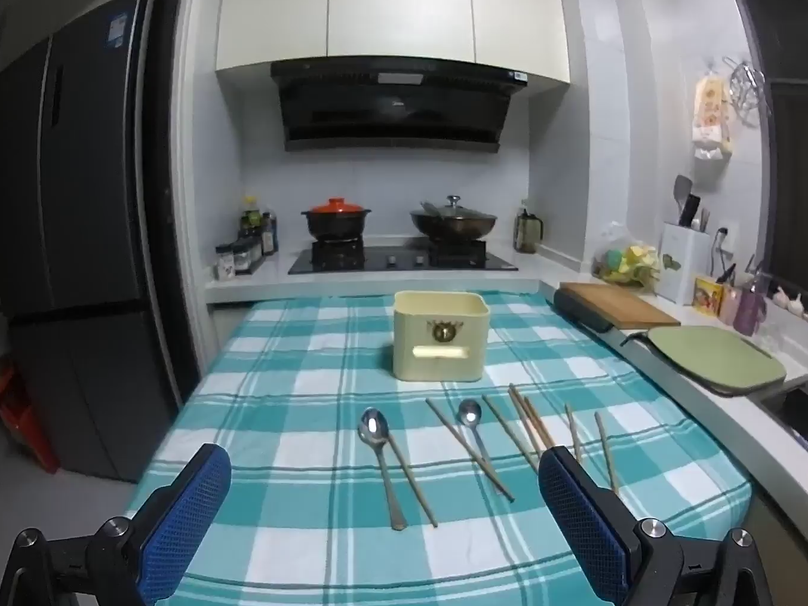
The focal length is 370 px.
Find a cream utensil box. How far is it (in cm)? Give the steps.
Position in the image: (439, 329)
Opposite edges: (394, 335), (487, 337)
Span in the image = sqrt((487 - 394)^2 + (337 - 335)^2) = 93 px
Physical span ≈ 15.4 cm
Distance = focal length * physical span / span in the image = 370 * 15.4 / 93 = 61.3 cm
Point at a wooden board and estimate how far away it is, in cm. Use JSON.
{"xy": [629, 313], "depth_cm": 72.7}
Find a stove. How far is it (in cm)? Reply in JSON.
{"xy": [326, 256], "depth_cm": 121.3}
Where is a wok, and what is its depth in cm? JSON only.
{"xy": [443, 224], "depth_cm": 117.2}
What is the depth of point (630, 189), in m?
1.018
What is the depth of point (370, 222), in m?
1.516
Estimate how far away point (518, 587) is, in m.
0.268
